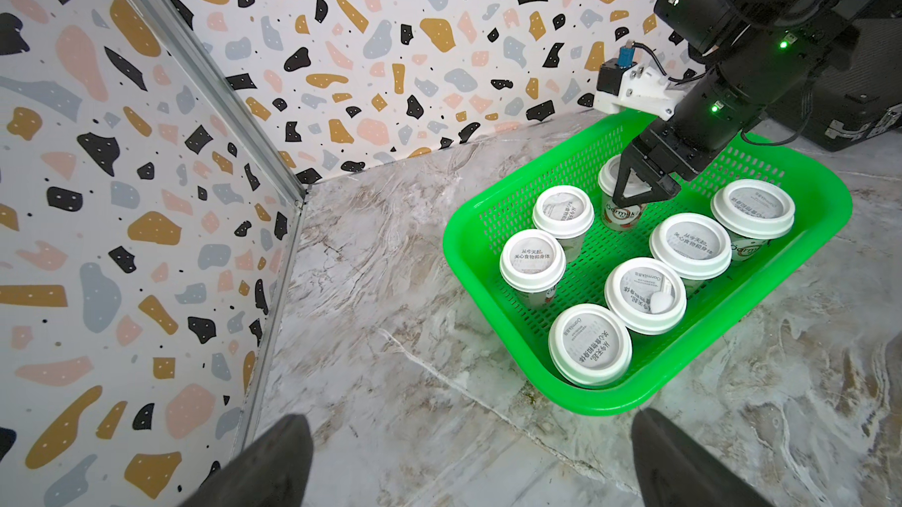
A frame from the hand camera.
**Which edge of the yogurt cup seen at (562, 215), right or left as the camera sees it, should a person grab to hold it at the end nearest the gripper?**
left

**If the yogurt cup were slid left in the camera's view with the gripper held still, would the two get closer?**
yes

